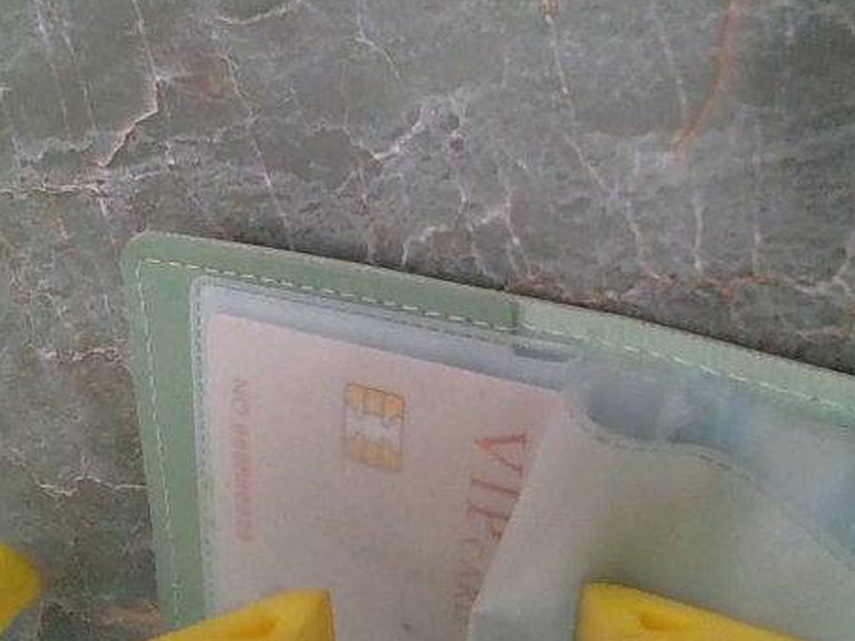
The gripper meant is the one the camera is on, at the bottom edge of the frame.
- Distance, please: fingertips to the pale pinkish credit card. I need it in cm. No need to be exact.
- 2 cm
